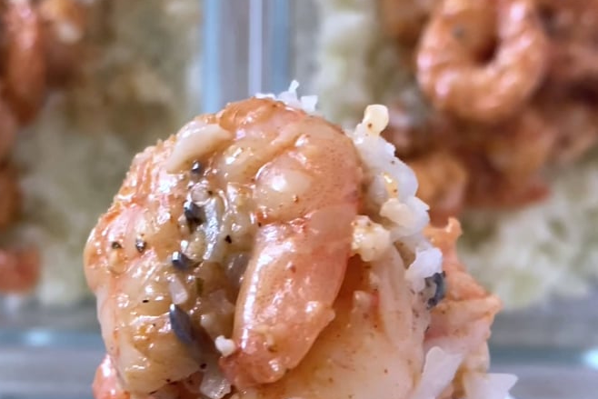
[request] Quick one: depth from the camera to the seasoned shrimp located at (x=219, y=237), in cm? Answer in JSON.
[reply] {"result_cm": 16.1}
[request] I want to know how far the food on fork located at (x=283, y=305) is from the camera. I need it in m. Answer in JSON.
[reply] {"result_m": 0.153}
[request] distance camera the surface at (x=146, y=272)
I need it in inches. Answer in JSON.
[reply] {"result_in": 6.4}
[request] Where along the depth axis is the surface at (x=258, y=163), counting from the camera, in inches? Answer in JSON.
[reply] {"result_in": 6.4}
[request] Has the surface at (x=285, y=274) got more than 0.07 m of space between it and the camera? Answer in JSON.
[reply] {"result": true}
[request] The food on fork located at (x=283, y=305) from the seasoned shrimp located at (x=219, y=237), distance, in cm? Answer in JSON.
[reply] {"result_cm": 1.4}
